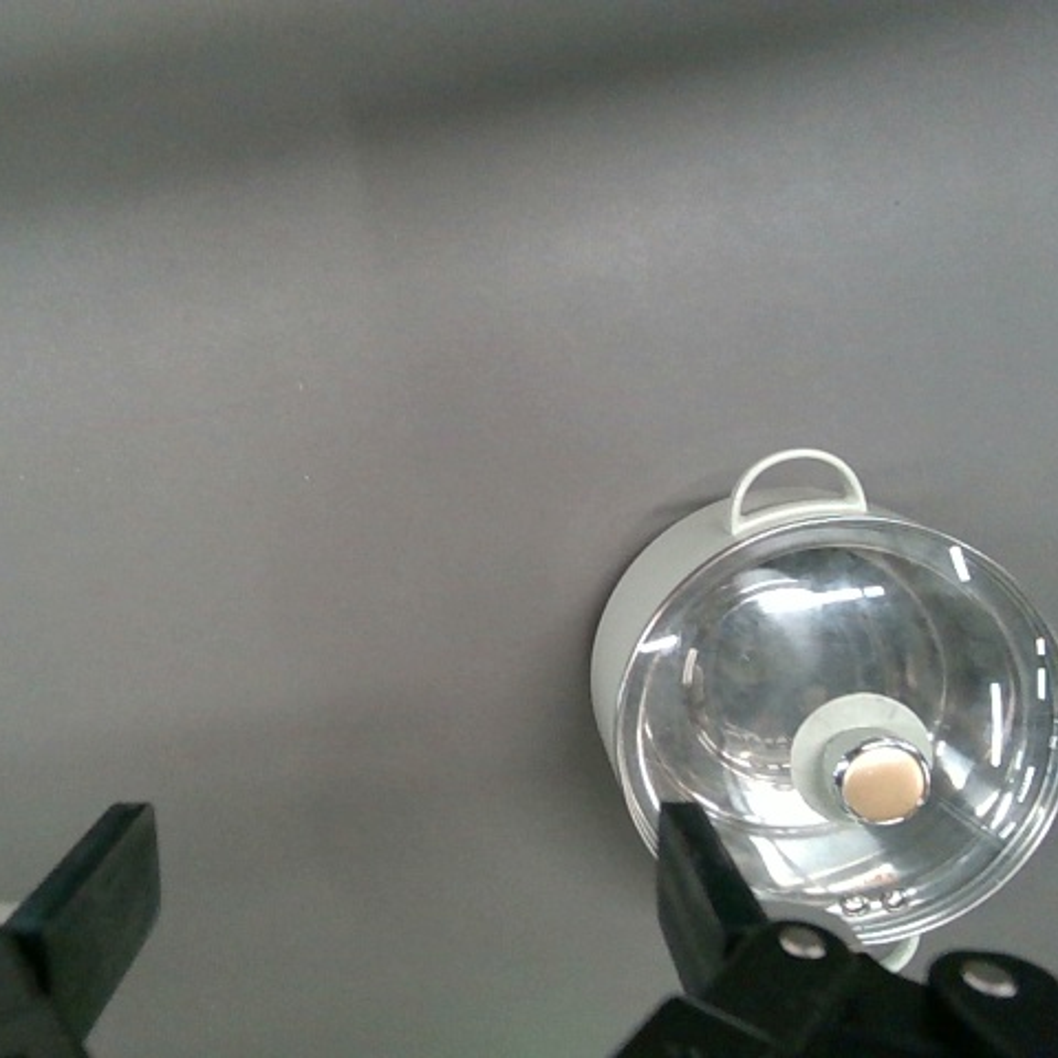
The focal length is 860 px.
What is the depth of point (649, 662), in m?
0.468
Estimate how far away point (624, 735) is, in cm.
47.4
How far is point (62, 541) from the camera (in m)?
0.607
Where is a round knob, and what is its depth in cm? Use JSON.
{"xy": [878, 776], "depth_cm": 39.7}
